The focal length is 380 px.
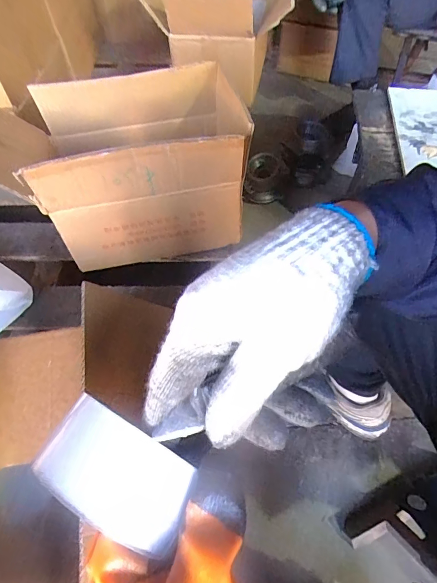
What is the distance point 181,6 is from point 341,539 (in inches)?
48.46

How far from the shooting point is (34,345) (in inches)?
16.64

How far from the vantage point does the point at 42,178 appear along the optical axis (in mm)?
530

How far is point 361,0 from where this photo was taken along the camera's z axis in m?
1.015

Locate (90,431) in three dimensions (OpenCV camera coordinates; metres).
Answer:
(-0.066, 0.072, 0.193)

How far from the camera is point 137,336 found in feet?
1.177

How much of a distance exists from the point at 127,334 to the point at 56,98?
52.9 cm

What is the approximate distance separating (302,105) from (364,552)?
4.488 feet

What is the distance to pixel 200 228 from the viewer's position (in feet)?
2.326

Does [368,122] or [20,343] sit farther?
[368,122]

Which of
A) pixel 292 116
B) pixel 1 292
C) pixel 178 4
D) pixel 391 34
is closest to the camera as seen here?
pixel 1 292

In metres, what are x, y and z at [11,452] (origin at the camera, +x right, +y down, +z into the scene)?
(-0.206, 0.160, 0.374)

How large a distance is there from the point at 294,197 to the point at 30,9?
0.775 m

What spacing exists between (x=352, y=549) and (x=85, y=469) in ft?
2.017

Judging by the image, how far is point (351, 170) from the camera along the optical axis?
3.709ft

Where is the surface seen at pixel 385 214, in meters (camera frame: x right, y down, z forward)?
(0.084, -0.039, 0.188)

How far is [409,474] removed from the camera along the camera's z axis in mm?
679

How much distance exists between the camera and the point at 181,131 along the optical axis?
0.783 meters

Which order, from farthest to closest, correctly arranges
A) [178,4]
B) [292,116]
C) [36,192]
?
1. [292,116]
2. [178,4]
3. [36,192]

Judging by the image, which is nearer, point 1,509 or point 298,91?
point 1,509

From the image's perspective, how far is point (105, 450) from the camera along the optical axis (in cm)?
18.6

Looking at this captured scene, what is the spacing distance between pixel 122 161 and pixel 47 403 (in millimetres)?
344

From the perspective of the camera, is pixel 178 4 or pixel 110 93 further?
pixel 178 4
